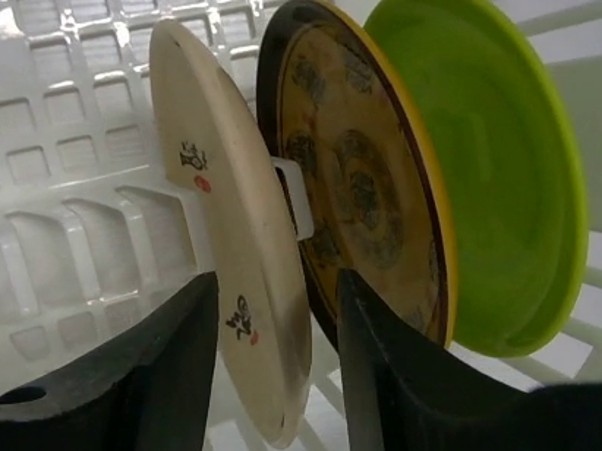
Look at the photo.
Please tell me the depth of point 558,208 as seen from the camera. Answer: 6.7 inches.
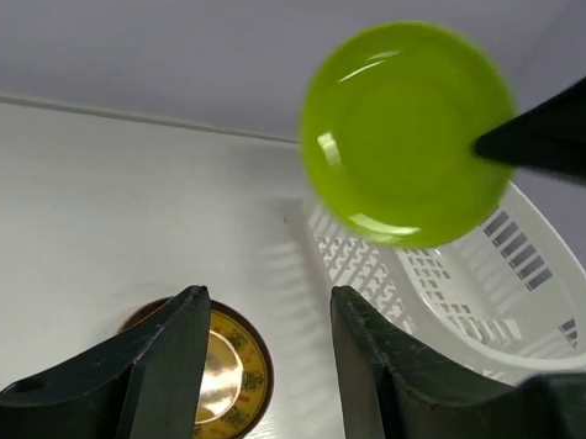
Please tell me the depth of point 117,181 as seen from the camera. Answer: 23.6 inches.
